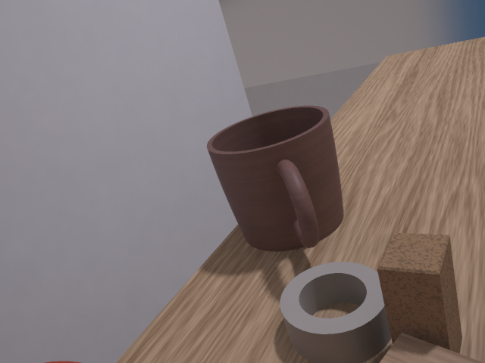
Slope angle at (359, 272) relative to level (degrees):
0
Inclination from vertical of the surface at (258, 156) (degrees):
1
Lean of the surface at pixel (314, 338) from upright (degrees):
0
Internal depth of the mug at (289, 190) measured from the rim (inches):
2.7
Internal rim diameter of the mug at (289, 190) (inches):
3.0
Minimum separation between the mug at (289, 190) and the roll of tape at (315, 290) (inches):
0.5
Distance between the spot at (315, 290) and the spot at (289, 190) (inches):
2.1
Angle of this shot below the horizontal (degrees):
22
